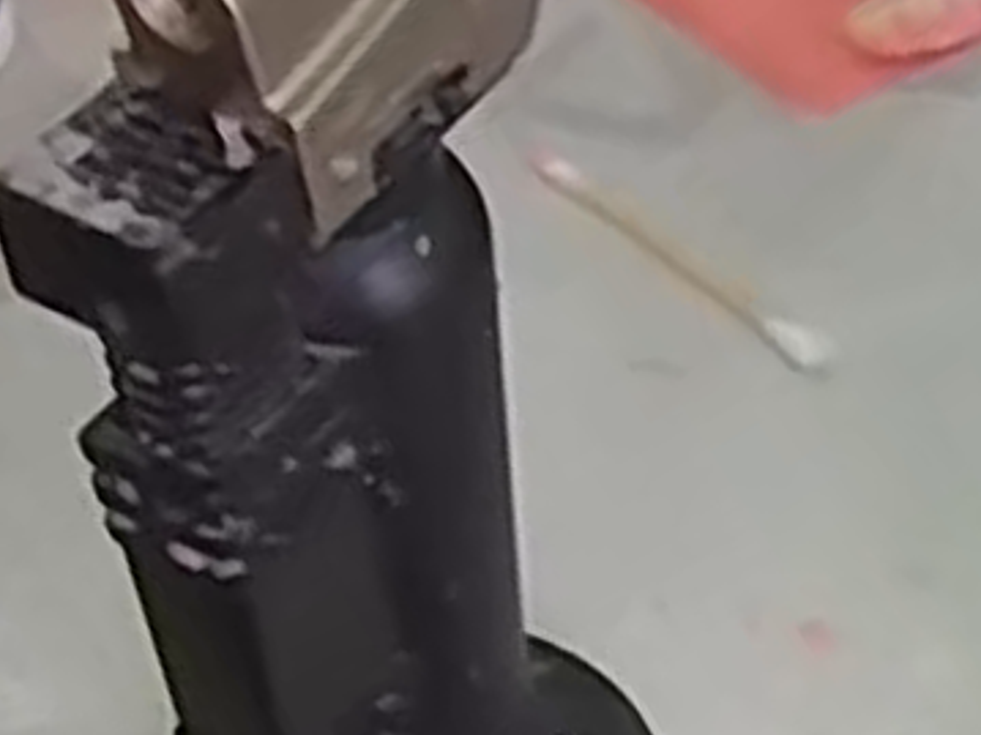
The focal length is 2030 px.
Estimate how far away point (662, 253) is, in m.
0.346
